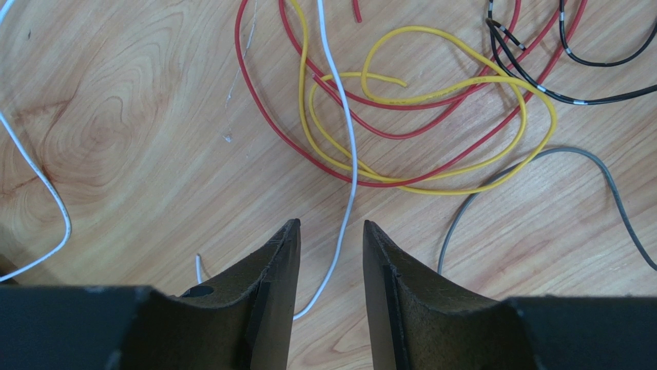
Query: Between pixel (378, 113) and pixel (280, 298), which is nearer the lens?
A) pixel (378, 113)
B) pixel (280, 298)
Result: B)
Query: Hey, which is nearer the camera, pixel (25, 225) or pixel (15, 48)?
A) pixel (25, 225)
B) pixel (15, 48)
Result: B)
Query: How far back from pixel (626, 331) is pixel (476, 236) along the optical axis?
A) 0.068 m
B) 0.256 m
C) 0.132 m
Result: C)
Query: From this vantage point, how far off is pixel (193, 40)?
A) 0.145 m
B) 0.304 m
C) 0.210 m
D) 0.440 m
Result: A)
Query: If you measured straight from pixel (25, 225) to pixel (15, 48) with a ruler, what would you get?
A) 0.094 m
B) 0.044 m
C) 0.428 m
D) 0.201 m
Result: A)
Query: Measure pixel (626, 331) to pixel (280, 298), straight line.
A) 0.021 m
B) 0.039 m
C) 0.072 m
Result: C)
